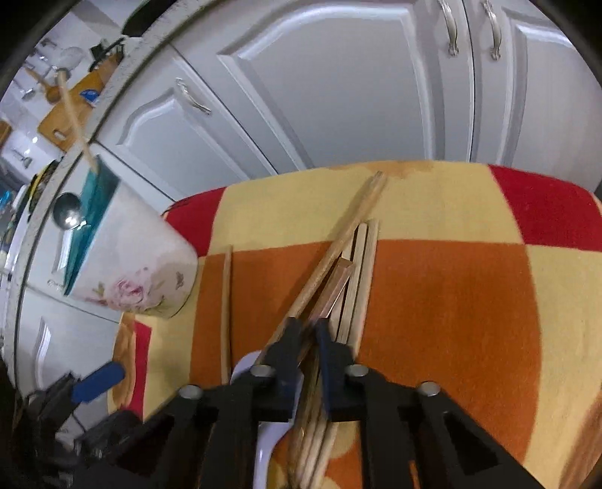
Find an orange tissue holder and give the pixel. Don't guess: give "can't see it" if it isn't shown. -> can't see it
At what distance from the camera does the flowered cup appear in mm? Roughly is fine. Don't guess: give "can't see it" if it isn't shown. -> 146 millimeters.
how far away is the spot at pixel (231,78) from the camera in this shot
Use mm. Roughly is fine. -> 292 millimeters.
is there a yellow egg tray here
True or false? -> False.
